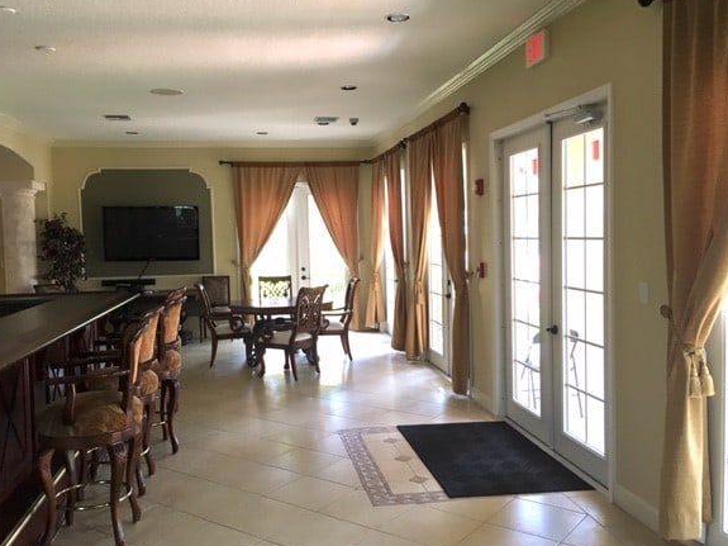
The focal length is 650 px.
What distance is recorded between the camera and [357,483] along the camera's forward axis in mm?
4017

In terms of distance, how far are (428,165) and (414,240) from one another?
0.99 meters

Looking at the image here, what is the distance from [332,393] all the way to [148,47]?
344cm

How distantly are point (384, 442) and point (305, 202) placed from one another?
5.86 metres

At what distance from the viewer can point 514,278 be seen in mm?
5110

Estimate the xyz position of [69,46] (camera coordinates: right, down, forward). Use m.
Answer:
(-2.11, -1.62, 4.61)

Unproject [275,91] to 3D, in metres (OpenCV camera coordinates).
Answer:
(-0.86, -1.75, 6.29)

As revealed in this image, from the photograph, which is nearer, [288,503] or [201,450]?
[288,503]

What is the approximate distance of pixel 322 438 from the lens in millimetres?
4874

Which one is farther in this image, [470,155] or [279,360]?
[279,360]

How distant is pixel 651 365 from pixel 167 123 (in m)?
6.42

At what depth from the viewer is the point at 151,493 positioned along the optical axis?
3907 mm

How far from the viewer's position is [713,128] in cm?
274

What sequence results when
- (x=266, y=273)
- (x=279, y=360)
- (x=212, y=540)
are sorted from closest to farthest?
(x=212, y=540) → (x=279, y=360) → (x=266, y=273)

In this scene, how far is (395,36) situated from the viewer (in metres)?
4.60

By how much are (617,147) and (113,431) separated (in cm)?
299

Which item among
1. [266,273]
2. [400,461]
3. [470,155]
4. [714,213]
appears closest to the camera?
[714,213]

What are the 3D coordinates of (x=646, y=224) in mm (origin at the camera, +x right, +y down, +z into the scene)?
(1429, -244, 3336)

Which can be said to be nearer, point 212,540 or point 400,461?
point 212,540

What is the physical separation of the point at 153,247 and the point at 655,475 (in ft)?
25.2

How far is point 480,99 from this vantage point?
5510mm

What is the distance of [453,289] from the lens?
248 inches

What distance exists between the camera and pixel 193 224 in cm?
953
